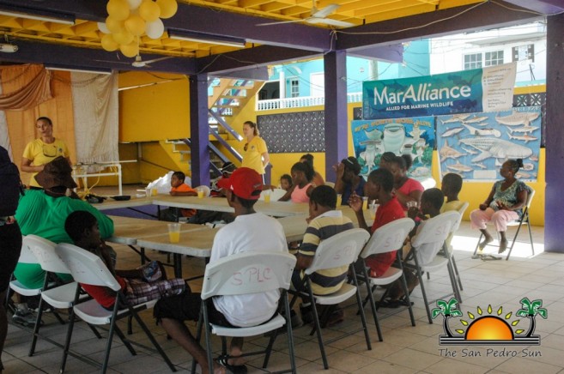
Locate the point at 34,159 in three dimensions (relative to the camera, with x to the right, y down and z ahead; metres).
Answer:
(-2.72, -0.31, 6.49)

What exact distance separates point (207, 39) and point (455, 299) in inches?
190

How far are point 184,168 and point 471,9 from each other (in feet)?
29.8

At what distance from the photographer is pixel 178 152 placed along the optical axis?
1455 centimetres

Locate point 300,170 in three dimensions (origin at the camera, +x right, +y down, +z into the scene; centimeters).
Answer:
(19, -18, 623)

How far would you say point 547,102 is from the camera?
7117 mm

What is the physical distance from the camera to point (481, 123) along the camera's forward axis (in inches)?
323

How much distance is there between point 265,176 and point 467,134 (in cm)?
568

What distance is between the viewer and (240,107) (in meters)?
15.0

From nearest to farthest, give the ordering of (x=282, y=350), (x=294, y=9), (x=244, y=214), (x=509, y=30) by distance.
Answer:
(x=244, y=214), (x=282, y=350), (x=294, y=9), (x=509, y=30)

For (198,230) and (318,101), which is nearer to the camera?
(198,230)

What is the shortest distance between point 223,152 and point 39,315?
36.9ft

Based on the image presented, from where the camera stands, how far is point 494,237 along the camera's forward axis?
792 cm

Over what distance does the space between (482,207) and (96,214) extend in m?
4.62

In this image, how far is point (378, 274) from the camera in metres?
4.16

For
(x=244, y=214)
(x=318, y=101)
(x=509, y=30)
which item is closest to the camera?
(x=244, y=214)

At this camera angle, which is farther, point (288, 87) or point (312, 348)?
point (288, 87)

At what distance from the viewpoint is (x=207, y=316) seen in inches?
120

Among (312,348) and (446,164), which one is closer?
(312,348)

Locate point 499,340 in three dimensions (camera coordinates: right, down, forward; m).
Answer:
(1.42, 1.01, 3.86)

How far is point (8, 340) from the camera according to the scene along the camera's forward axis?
165 inches

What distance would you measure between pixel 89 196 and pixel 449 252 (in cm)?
367

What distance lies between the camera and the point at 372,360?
366cm
